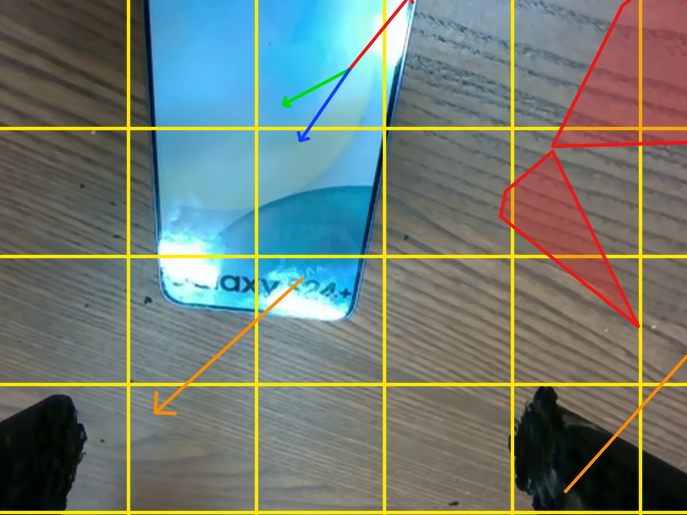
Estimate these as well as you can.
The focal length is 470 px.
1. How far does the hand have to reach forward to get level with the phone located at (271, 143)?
About 3.0 in
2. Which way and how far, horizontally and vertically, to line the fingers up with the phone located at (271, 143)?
Left by 0.4 in, then up by 1.6 in
